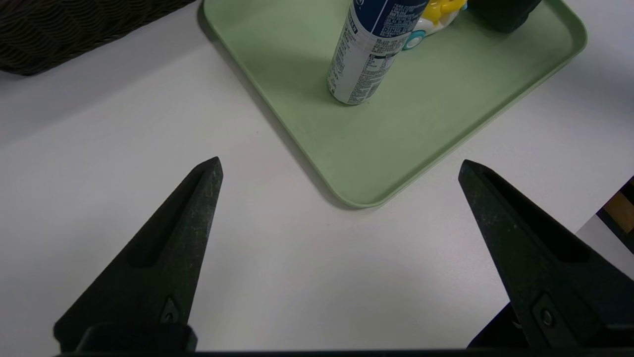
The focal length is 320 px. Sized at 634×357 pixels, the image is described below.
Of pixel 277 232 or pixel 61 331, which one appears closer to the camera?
pixel 61 331

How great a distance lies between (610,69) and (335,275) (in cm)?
41.8

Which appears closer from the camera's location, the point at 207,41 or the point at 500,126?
the point at 207,41

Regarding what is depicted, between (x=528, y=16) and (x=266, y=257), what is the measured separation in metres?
0.385

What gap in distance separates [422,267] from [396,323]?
0.054 m

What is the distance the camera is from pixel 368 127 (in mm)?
311

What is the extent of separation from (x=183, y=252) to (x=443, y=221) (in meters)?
0.263

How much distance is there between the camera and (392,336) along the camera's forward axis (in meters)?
0.264

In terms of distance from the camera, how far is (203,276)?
25.5cm

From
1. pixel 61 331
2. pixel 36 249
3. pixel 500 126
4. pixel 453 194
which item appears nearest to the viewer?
pixel 61 331

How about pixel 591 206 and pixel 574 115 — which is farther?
pixel 574 115

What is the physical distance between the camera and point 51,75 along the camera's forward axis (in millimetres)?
280

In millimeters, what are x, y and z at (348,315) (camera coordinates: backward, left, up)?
(-264, -26, -112)

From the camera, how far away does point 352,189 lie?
0.957 feet

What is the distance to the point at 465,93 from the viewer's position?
340 mm

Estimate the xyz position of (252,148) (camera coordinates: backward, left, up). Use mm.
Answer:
(-290, 58, 29)

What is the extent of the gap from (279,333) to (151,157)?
181 mm

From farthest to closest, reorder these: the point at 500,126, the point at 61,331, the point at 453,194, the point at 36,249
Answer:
1. the point at 500,126
2. the point at 453,194
3. the point at 36,249
4. the point at 61,331

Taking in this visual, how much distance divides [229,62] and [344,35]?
126 millimetres

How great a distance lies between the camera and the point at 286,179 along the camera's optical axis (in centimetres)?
28.7

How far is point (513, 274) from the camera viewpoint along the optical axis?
0.301 ft

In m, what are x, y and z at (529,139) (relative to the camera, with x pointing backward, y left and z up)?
(-0.339, -0.227, 0.044)

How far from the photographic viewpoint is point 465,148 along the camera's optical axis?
0.324 m
